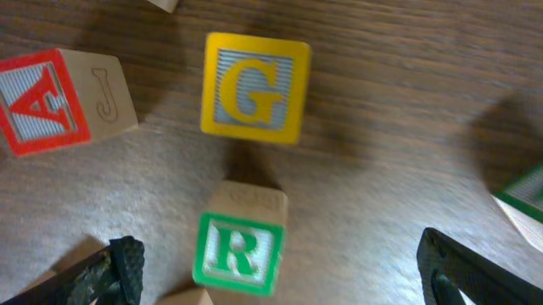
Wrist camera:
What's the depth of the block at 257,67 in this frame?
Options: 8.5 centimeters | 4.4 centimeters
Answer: 8.5 centimeters
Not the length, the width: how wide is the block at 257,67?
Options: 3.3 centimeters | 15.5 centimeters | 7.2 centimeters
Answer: 3.3 centimeters
